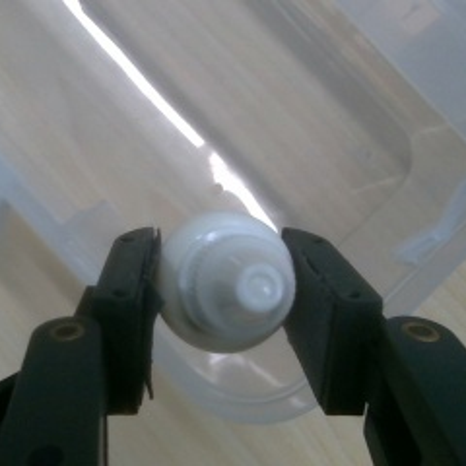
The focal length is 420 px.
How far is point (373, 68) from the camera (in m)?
0.256
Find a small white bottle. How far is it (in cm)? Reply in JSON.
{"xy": [226, 294], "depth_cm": 7.8}
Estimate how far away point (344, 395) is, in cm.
7.6
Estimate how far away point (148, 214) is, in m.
0.245
